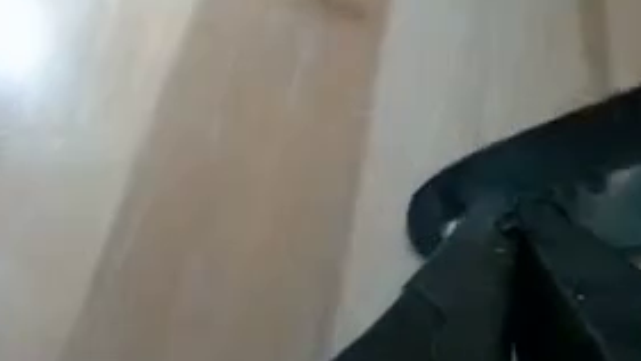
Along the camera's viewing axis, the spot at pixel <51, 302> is 16 centimeters out.
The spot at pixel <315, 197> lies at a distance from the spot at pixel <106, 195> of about 5 centimeters.
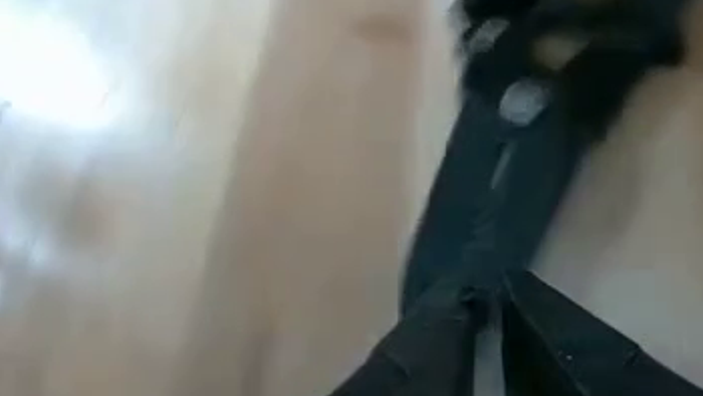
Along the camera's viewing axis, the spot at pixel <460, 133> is 13 centimeters out.
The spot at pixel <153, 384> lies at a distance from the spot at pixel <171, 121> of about 7 centimeters.
